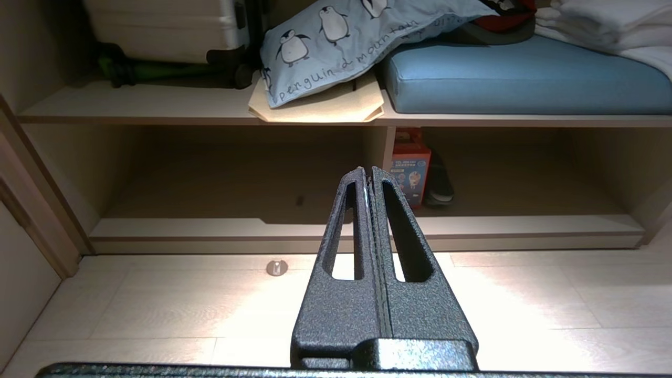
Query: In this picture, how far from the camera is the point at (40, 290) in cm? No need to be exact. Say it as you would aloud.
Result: eighty-four centimetres
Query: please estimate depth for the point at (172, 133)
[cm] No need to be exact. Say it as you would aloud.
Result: one hundred twenty-eight centimetres
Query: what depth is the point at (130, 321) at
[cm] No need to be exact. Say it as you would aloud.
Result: eighty-two centimetres
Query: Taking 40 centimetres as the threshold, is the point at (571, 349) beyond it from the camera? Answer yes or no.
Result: yes
